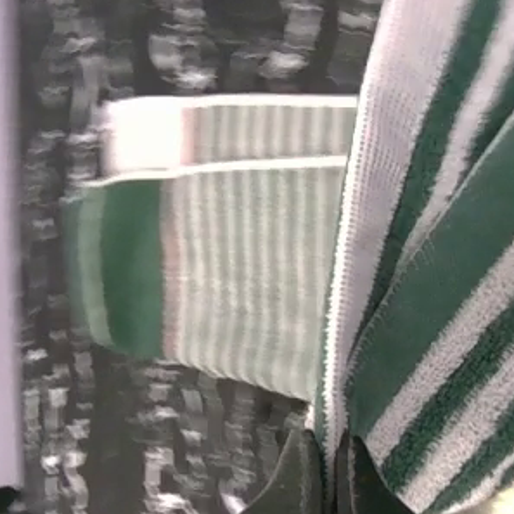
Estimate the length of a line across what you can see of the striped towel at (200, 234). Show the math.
Physical size ≈ 20.0 cm
Endpoints: (182, 362), (220, 98)
Size in pixels = √((220 − 182)² + (362 − 98)²) = 267 px
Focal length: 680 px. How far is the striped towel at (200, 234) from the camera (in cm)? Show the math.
Depth = focal length × physical size / size in pixels = 680 × 20.0 / 267 = 50.9 cm
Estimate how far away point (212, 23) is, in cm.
46.3
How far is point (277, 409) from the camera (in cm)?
48.8
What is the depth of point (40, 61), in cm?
58.2
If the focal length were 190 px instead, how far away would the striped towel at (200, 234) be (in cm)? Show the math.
Depth = focal length × physical size / size in pixels = 190 × 20.0 / 267 = 14.2 cm
